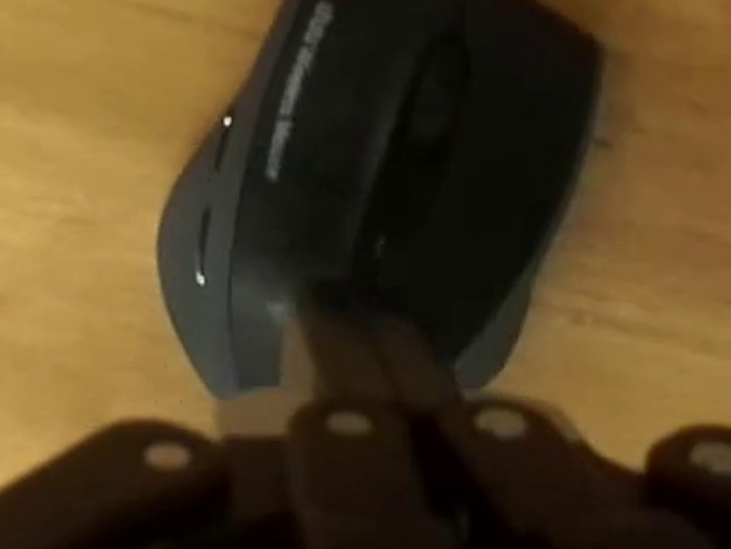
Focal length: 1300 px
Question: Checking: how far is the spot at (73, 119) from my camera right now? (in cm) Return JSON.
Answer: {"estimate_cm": 24.3}

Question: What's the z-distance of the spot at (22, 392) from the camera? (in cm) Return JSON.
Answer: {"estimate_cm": 27.6}

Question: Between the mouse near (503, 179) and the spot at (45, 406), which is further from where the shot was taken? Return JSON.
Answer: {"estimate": "spot at (45, 406)"}

